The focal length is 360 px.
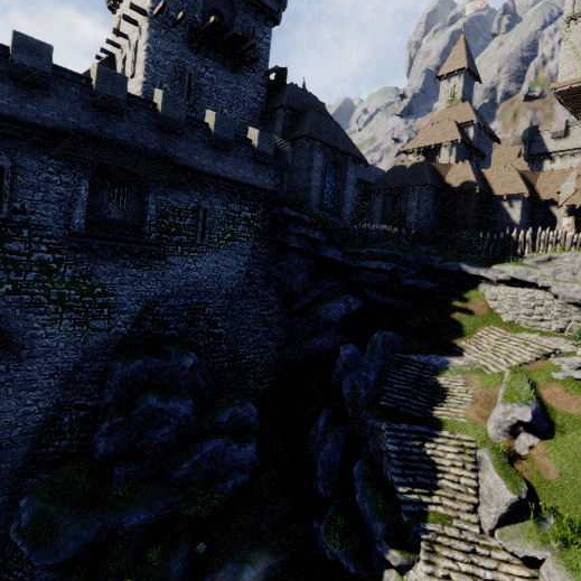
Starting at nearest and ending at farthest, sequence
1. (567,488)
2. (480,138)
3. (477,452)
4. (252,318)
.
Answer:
(567,488)
(477,452)
(252,318)
(480,138)

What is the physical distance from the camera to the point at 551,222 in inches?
1237

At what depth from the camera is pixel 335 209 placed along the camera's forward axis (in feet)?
93.2

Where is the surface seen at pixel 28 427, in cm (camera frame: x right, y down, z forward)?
(-1196, 619, 1727)

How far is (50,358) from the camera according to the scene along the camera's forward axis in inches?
687

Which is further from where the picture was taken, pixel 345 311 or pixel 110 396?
pixel 345 311

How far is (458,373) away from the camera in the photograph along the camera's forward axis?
19534 millimetres

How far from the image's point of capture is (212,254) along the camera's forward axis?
22080 mm

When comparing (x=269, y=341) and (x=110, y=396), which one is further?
(x=269, y=341)

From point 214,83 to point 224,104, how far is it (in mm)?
1582

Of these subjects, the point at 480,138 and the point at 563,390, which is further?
the point at 480,138

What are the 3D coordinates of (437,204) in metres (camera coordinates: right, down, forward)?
(13.85, -8.19, 32.80)

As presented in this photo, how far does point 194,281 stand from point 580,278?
77.2 feet

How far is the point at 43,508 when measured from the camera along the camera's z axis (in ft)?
47.9

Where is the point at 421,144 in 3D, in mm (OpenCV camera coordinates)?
(14376, -15999, 37860)

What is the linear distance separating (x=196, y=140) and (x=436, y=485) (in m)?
20.6

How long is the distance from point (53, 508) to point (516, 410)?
19076 mm

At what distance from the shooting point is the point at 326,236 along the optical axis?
27.3 m

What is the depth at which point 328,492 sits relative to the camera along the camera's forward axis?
18.1 metres

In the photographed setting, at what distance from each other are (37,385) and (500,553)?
785 inches

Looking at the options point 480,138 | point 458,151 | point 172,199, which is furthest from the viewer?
point 480,138

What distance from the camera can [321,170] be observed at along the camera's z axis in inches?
1062

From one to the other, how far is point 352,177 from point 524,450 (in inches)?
860
